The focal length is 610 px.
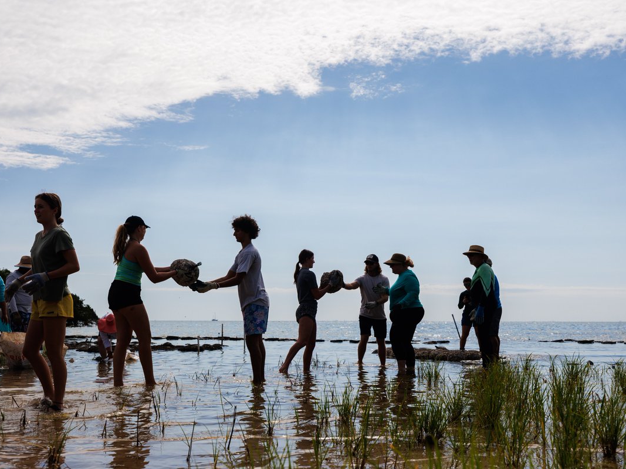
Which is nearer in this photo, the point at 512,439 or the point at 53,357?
the point at 512,439

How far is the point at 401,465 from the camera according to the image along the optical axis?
349cm

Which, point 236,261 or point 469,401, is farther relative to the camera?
point 236,261

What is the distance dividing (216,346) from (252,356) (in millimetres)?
15805

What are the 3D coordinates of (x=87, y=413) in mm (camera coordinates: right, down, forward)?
(-2017, 1606, 5487)

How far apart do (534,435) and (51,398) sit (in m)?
4.13

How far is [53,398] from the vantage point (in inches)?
217

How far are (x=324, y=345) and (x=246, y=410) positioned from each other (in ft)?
74.7

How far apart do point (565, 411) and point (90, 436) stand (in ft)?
11.2

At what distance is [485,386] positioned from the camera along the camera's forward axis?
198 inches

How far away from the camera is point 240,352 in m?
20.2

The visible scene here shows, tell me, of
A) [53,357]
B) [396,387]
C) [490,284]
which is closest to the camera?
[53,357]

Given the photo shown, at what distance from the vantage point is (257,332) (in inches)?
292

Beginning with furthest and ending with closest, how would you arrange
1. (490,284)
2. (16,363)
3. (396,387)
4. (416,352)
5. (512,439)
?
(416,352) → (16,363) → (490,284) → (396,387) → (512,439)

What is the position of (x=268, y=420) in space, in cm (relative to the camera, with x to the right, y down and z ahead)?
(-31, 130, 429)

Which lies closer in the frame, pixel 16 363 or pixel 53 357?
pixel 53 357

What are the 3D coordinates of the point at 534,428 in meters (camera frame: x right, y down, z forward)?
(1.63, 1.43, 4.49)

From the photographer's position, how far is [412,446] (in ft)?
12.8

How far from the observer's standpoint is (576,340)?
131 ft

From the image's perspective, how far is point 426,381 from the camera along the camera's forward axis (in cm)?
844

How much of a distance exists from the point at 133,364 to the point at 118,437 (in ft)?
28.6

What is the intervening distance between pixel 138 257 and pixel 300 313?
308cm

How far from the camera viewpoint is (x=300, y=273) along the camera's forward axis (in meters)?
9.23
